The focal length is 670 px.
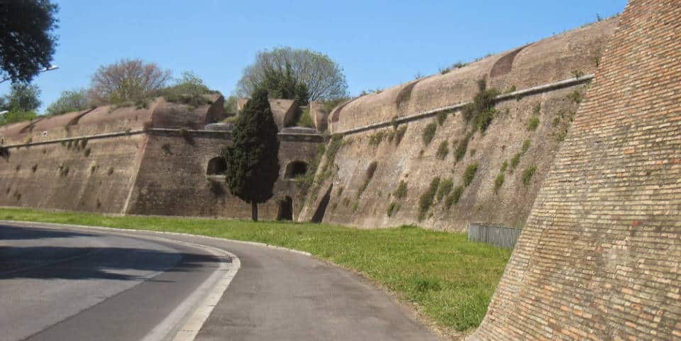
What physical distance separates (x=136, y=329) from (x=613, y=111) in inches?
242

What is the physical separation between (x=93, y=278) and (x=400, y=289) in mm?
6586

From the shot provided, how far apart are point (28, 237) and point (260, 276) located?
53.5 ft

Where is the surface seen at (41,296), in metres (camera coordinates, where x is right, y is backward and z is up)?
(-4.91, -11.07, -2.07)

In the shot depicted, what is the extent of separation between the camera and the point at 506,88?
967 inches

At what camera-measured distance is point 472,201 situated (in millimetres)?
23391

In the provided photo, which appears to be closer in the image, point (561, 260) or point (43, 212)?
point (561, 260)

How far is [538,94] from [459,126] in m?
4.91

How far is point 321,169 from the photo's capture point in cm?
4009

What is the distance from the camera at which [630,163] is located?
6.54m

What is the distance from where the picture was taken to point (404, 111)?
3259 centimetres

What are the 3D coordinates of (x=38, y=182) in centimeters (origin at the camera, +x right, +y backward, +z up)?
(-2251, -5028, -87)

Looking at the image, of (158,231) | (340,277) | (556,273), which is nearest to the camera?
(556,273)

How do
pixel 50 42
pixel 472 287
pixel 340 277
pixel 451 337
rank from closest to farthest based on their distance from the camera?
pixel 451 337 → pixel 472 287 → pixel 340 277 → pixel 50 42

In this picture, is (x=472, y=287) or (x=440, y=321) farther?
(x=472, y=287)

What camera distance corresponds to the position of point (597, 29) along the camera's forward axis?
20672 millimetres

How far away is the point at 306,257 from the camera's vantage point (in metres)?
20.8

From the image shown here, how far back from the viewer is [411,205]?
2789 centimetres

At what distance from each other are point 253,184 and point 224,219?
14.7ft

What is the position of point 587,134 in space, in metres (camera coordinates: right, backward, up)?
(2.75, -7.52, 0.40)

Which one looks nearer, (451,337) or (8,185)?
(451,337)

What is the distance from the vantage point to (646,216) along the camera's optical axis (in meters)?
5.93

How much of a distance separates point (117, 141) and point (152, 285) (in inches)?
1338
